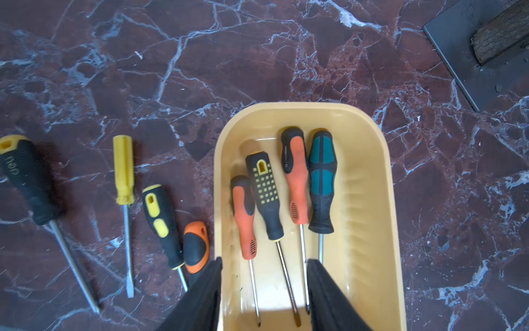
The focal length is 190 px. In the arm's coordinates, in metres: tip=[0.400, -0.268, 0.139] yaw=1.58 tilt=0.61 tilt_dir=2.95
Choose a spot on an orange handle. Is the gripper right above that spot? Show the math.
Orange handle: at (243, 199)
Where the gripper would land: (249, 228)
Offset right in the picture ≈ -0.007 m
Offset up in the picture ≈ 0.029 m
Picture right, in the arm's axes = (cos(yaw), sin(yaw)) = (cos(1.58), sin(1.58)) = (-0.009, 1.000)
Picture up, in the arm's axes = (-sin(yaw), cos(yaw)) = (-1.000, -0.009)
Move = offset right * picture right + offset up * picture up = -0.007 * (-0.009, 1.000) + 0.029 * (-1.000, -0.009) = (-0.029, -0.007) m
Goal = tip + move = (0.400, -0.268) + (-0.029, -0.007) = (0.371, -0.275) m
Distance to move = sqrt((-0.029)^2 + (-0.007)^2) = 0.030 m
Lined up (within 0.02 m)? 0.030 >= 0.02, so no
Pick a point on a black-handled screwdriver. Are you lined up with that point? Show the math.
Black-handled screwdriver: at (158, 209)
Where the gripper would land: (249, 228)
Offset right in the picture ≈ -0.092 m
Offset up in the picture ≈ 0.020 m
Picture right, in the arm's axes = (cos(yaw), sin(yaw)) = (cos(1.58), sin(1.58)) = (-0.009, 1.000)
Picture up, in the arm's axes = (-sin(yaw), cos(yaw)) = (-1.000, -0.009)
Move = offset right * picture right + offset up * picture up = -0.092 * (-0.009, 1.000) + 0.020 * (-1.000, -0.009) = (-0.019, -0.092) m
Goal = tip + move = (0.400, -0.268) + (-0.019, -0.092) = (0.381, -0.360) m
Distance to move = sqrt((-0.019)^2 + (-0.092)^2) = 0.094 m
Lined up (within 0.02 m)? 0.094 >= 0.02, so no
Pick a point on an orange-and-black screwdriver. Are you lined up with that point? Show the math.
Orange-and-black screwdriver: at (195, 232)
Where the gripper would land: (249, 228)
Offset right in the picture ≈ -0.055 m
Offset up in the picture ≈ -0.002 m
Picture right, in the arm's axes = (cos(yaw), sin(yaw)) = (cos(1.58), sin(1.58)) = (-0.009, 1.000)
Picture up, in the arm's axes = (-sin(yaw), cos(yaw)) = (-1.000, -0.009)
Move = offset right * picture right + offset up * picture up = -0.055 * (-0.009, 1.000) + (-0.002) * (-1.000, -0.009) = (0.002, -0.055) m
Goal = tip + move = (0.400, -0.268) + (0.002, -0.055) = (0.402, -0.323) m
Distance to move = sqrt(0.002^2 + (-0.055)^2) = 0.055 m
Lined up (within 0.02 m)? 0.055 >= 0.02, so no
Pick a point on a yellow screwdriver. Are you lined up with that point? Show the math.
Yellow screwdriver: at (124, 163)
Where the gripper would land: (249, 228)
Offset right in the picture ≈ -0.131 m
Offset up in the picture ≈ 0.064 m
Picture right, in the arm's axes = (cos(yaw), sin(yaw)) = (cos(1.58), sin(1.58)) = (-0.009, 1.000)
Picture up, in the arm's axes = (-sin(yaw), cos(yaw)) = (-1.000, -0.009)
Move = offset right * picture right + offset up * picture up = -0.131 * (-0.009, 1.000) + 0.064 * (-1.000, -0.009) = (-0.063, -0.132) m
Goal = tip + move = (0.400, -0.268) + (-0.063, -0.132) = (0.337, -0.400) m
Distance to move = sqrt((-0.063)^2 + (-0.132)^2) = 0.146 m
Lined up (within 0.02 m)? 0.146 >= 0.02, so no
